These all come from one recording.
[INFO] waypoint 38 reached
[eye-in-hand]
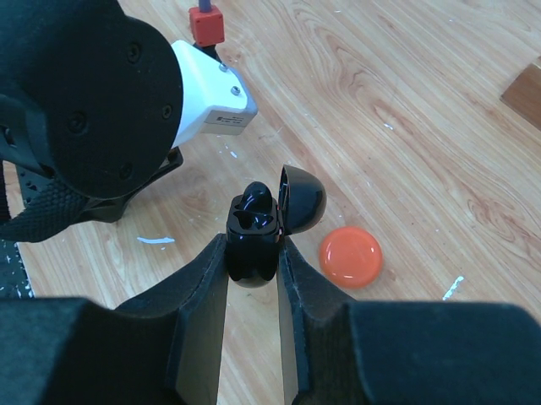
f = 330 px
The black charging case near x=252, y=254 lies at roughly 4.7 inches from the camera.
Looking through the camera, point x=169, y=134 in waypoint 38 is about 4.9 inches away.
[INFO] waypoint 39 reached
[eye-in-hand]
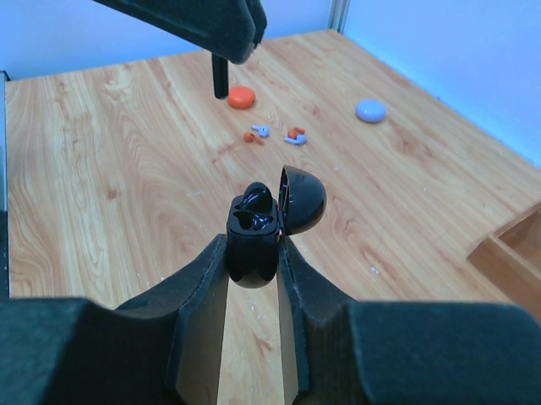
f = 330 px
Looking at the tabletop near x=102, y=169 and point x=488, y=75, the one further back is point x=488, y=75.
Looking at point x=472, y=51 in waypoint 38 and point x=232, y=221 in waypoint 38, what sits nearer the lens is point x=232, y=221 in waypoint 38.
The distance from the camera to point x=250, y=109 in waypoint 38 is 8.3 inches.
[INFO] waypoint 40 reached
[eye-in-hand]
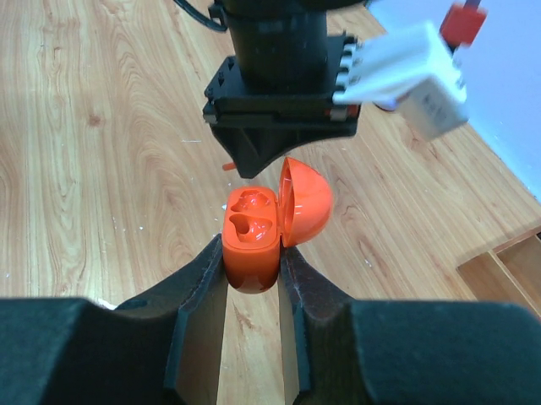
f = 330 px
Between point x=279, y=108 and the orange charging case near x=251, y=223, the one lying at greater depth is point x=279, y=108.
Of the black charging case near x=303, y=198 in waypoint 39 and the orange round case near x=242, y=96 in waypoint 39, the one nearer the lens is the black charging case.
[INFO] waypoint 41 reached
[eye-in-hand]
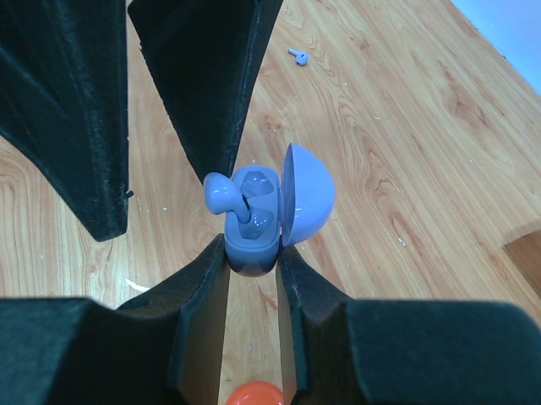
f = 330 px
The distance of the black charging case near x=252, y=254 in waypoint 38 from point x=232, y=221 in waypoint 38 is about 0.6 inches.
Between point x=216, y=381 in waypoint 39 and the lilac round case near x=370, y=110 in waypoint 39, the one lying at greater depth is the lilac round case near x=370, y=110 in waypoint 39.
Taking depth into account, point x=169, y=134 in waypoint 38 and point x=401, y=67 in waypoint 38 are 11.9 inches apart.
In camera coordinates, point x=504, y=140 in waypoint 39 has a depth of 22.5 inches.
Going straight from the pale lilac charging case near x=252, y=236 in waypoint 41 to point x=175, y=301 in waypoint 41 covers 1.8 inches.
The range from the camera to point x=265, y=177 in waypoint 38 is 12.0 inches.
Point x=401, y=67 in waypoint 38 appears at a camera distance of 13.5 inches.
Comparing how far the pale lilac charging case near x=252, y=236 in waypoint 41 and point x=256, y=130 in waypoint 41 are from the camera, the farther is point x=256, y=130 in waypoint 41.
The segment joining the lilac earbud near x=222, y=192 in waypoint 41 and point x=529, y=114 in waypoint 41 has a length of 21.2 inches.
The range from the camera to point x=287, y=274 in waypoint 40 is 3.9 inches.
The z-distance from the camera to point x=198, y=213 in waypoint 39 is 16.0 inches.
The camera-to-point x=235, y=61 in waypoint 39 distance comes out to 4.2 inches.
